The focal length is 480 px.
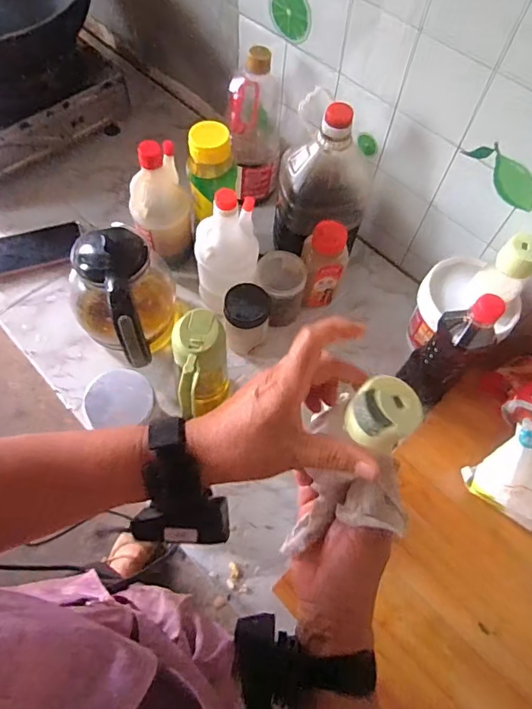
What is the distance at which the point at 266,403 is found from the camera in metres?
0.330

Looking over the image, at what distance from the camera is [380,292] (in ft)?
2.701

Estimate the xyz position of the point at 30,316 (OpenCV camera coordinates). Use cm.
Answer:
(-36.9, -6.2, 74.6)

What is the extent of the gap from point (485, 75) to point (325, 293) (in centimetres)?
33.9

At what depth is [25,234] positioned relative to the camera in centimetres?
80.5

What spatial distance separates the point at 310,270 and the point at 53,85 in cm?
61.2

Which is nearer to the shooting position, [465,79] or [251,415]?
[251,415]

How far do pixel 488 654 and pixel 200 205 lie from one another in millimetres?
664

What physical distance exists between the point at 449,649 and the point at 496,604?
8.6 centimetres

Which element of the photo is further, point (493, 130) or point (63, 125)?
point (63, 125)

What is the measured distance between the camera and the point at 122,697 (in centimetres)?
21.9

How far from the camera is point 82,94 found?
2.799 ft

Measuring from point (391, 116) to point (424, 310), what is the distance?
0.900 ft

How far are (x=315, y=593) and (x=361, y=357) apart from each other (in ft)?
1.442

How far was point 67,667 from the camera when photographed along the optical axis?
216mm

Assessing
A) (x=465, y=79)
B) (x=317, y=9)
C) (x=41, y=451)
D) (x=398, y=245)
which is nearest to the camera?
(x=41, y=451)

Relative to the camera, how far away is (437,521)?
25.17 inches

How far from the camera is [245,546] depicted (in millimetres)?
622

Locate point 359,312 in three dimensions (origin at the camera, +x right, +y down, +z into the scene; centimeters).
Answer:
(15.7, -7.1, 80.9)

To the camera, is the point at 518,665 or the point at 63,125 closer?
the point at 518,665

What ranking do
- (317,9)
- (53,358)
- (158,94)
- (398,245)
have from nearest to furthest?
(317,9) < (53,358) < (398,245) < (158,94)

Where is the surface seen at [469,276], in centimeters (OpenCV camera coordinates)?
(27.9, -10.9, 66.5)

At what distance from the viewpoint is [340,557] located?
0.369 metres
